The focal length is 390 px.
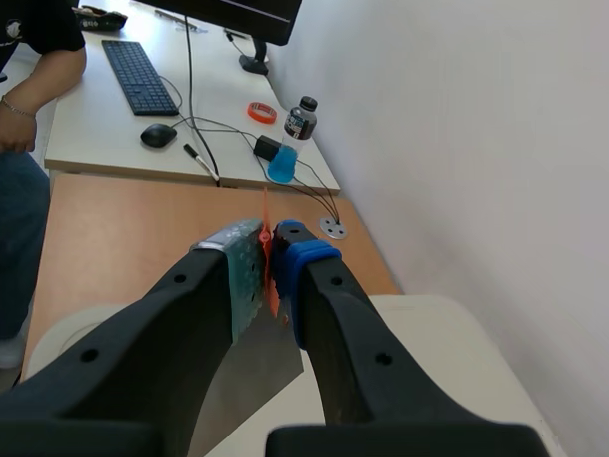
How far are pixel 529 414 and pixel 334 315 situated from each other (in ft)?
1.701

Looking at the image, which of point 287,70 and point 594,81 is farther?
point 287,70

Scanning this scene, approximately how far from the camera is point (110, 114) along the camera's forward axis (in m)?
0.934

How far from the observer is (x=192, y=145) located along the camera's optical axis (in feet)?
3.157

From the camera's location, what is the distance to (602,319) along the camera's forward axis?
1.764 feet

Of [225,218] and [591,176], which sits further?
[225,218]

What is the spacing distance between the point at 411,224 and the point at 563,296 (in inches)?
13.46

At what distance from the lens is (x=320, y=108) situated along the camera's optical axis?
1203 millimetres

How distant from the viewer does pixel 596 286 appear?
54.4 cm

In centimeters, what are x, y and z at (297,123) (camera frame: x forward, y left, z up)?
(88.6, 1.6, 23.8)

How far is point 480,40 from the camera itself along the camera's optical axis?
70.6 centimetres

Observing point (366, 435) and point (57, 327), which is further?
point (57, 327)

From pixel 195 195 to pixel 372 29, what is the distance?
23.97 inches

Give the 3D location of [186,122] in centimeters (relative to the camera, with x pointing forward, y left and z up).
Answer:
(101.9, 30.8, 27.7)

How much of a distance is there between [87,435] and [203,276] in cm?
5.0

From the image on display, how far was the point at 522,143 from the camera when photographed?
2.094 ft

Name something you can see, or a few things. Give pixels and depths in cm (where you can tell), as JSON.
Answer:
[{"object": "orange handle", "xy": [273, 296]}, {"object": "person", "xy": [21, 98], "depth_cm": 82.4}, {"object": "plate", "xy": [252, 373]}]

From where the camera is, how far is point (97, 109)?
3.041 ft
